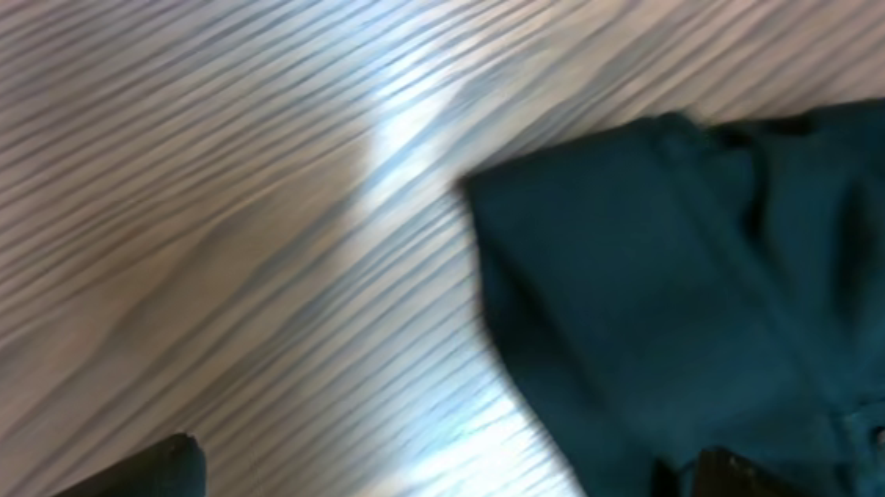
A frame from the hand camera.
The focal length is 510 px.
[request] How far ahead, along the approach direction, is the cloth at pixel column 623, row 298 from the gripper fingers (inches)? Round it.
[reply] 3 in
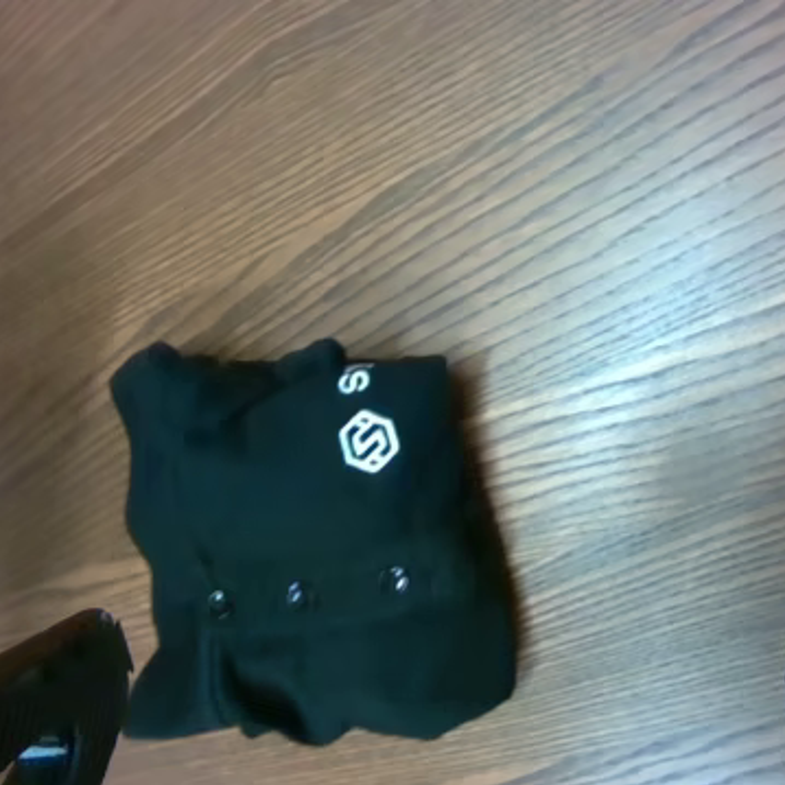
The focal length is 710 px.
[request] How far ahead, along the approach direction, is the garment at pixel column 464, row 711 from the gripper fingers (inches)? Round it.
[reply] 6 in
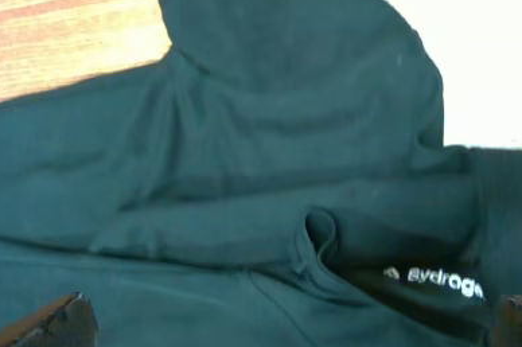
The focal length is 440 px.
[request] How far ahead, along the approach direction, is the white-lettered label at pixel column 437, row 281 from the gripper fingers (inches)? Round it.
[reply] 5 in
